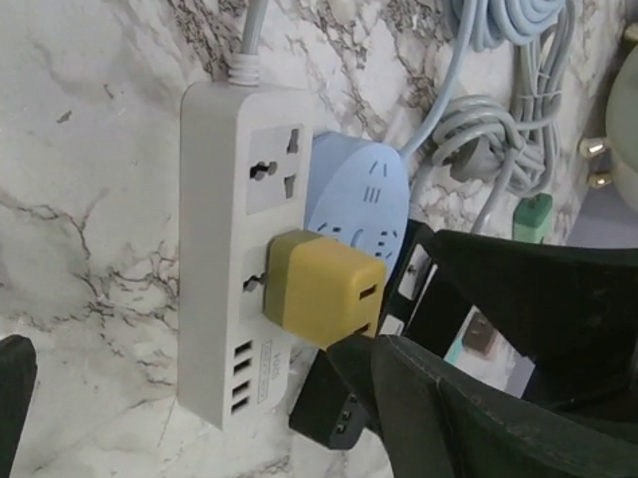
1. If a robot wrongly reported which side of the round pale blue socket hub the white power strip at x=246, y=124 is on, what did it report, right or left?
right
2. For a vector drawn from the white power strip to the round pale blue socket hub in image coordinates, does its horizontal component point right or left?
right
3. If the gripper moved left, as seen from its wrist camera, would that carry it toward the yellow plug?
no
4. After a horizontal flip of this photo, the yellow plug would be on which side of the gripper: right or left?
left
